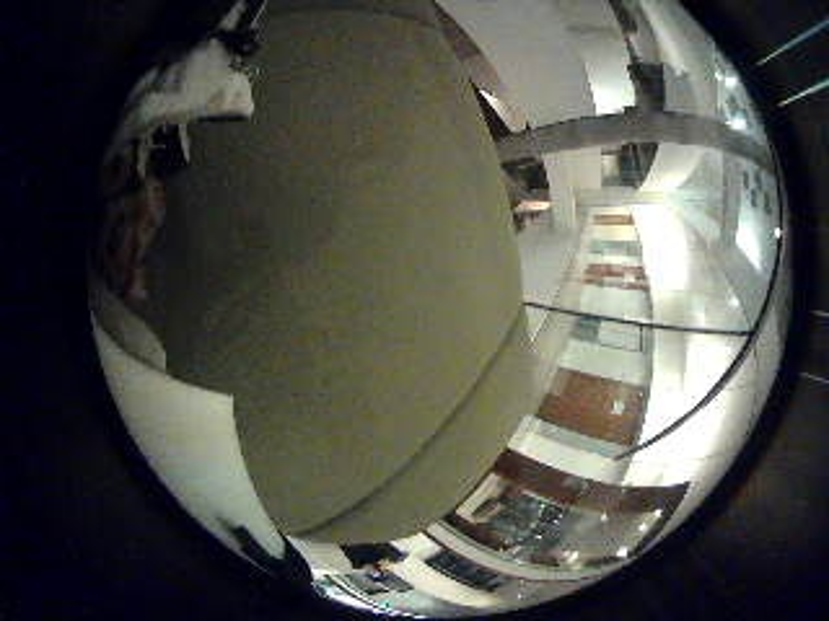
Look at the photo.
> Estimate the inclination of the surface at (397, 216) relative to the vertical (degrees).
90
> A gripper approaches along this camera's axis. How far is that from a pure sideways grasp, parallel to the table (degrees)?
49
